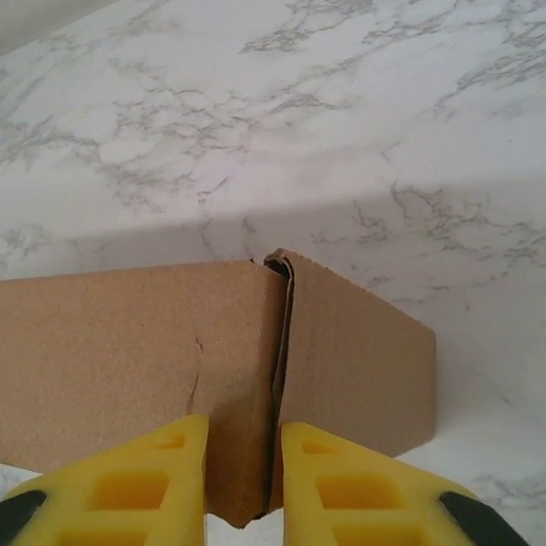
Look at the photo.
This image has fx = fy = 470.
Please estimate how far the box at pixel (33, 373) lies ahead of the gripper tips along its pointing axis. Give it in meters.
roughly 0.031 m

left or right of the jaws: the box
left

